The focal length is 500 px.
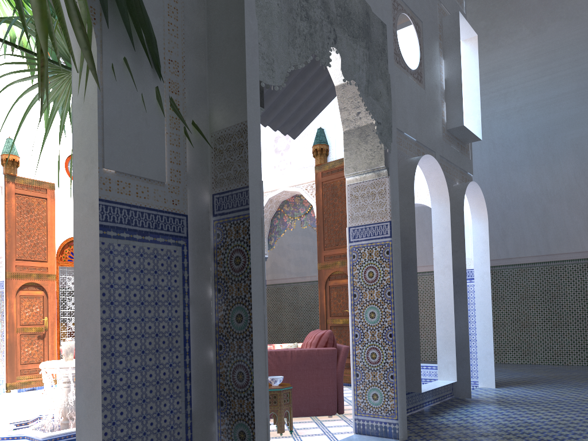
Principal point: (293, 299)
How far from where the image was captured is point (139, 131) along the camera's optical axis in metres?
1.82

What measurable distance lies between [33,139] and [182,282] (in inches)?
210

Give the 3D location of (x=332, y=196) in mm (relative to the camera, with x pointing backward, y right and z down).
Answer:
(-5653, 436, -1167)

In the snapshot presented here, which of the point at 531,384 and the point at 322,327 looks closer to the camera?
the point at 531,384

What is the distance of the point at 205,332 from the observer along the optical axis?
2.05 m

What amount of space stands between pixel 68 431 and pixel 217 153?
92.5 inches

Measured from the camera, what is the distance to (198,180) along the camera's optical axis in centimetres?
206

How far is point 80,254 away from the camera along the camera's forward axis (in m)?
1.58

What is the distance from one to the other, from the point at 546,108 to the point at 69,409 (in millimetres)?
6541

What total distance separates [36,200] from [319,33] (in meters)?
4.96

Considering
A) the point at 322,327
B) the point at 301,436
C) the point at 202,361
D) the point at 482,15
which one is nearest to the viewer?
the point at 202,361

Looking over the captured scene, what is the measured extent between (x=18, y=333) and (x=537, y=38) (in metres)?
7.46

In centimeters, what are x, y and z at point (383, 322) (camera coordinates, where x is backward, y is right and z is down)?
(-280, 50, 13)

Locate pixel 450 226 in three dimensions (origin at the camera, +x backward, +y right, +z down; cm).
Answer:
(-386, 120, -56)

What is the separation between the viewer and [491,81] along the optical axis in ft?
22.7

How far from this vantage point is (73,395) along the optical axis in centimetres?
383

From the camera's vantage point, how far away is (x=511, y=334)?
22.1 ft

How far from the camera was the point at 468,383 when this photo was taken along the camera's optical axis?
4.07 metres

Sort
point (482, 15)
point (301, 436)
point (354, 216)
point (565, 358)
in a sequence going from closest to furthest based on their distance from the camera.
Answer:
point (354, 216) < point (301, 436) < point (565, 358) < point (482, 15)

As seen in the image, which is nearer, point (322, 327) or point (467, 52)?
point (467, 52)

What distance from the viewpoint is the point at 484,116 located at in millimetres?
6979

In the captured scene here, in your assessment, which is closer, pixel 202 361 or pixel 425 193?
pixel 202 361

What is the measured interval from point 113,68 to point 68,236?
17.0ft
